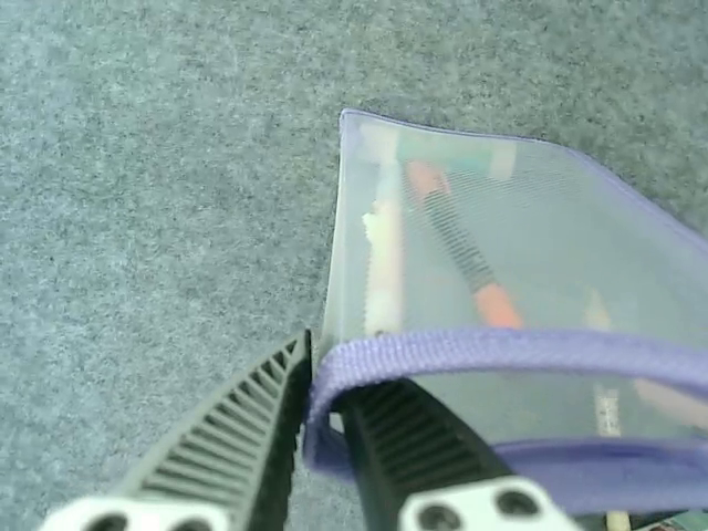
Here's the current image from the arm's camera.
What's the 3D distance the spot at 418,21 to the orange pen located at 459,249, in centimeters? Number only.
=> 13.7
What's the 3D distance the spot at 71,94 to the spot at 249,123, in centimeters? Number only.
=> 10.4
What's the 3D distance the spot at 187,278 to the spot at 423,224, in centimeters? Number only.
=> 13.4
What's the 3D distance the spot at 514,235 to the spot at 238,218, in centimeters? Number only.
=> 15.2
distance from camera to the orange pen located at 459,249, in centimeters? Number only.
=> 26.2
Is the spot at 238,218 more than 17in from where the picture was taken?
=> no
